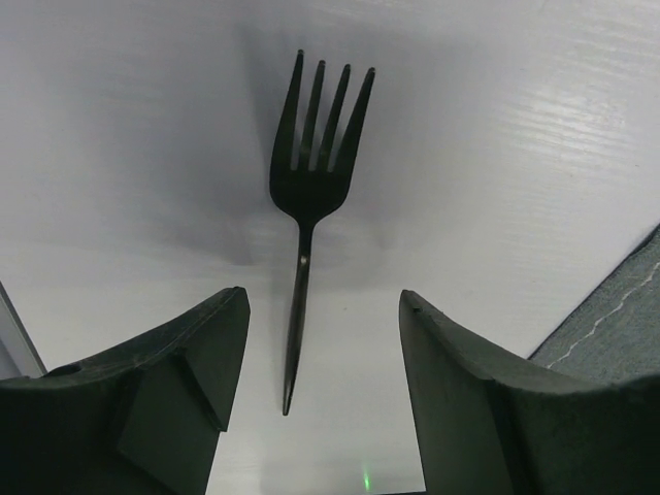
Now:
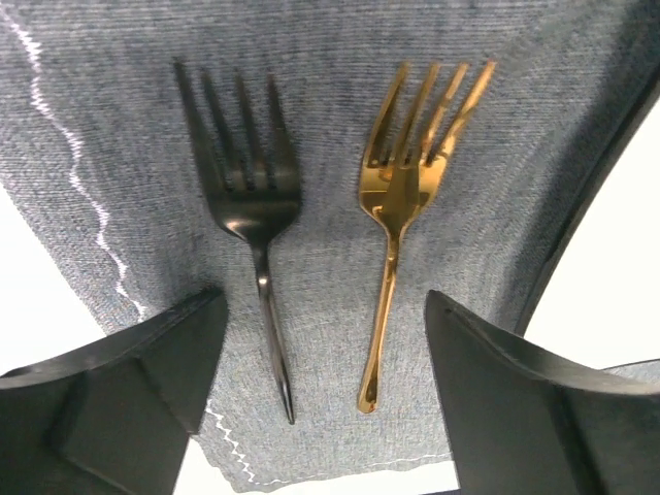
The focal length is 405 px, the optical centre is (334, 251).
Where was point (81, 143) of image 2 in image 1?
out of view
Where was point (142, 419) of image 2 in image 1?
on the gripper
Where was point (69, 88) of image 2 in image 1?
out of view
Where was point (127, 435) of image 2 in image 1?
on the gripper
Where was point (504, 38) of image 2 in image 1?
out of view
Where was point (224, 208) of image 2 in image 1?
moved
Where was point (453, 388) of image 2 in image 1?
on the gripper
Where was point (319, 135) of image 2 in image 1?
moved
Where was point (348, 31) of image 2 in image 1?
out of view
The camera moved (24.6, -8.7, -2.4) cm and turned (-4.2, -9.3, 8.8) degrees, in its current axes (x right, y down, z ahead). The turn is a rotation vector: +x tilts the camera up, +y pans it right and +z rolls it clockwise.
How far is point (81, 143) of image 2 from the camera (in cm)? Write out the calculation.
Same point in image 1: out of view, so can't triangulate
Estimated depth ≈ 9.7 cm
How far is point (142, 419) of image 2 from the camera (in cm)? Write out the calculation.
Same point in image 1: it moves with the camera, so can't triangulate
Estimated depth ≈ 8.7 cm
